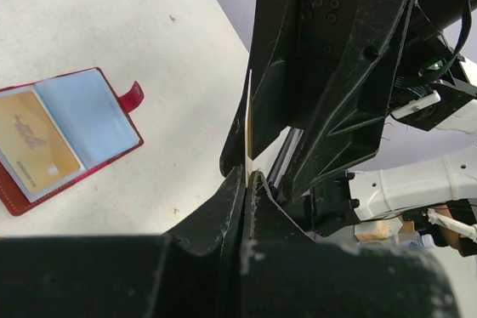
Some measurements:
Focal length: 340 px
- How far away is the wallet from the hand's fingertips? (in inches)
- 10.0 inches
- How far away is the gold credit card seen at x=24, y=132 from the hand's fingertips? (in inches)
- 9.7 inches
